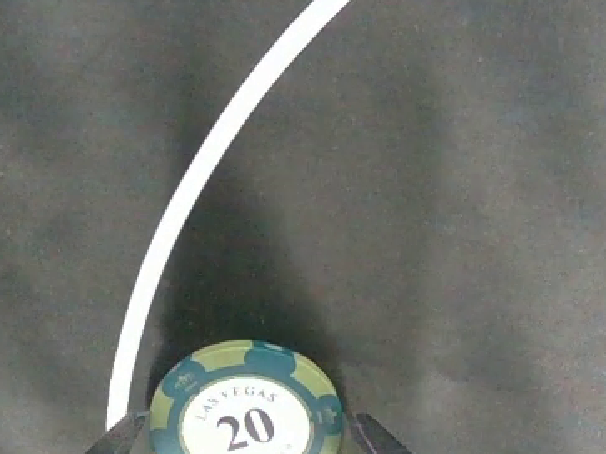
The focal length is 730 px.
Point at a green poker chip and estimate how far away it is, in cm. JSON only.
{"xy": [244, 409], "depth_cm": 14.1}
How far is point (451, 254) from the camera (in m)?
0.142
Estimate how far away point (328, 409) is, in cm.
14.5
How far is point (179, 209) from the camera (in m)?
0.140
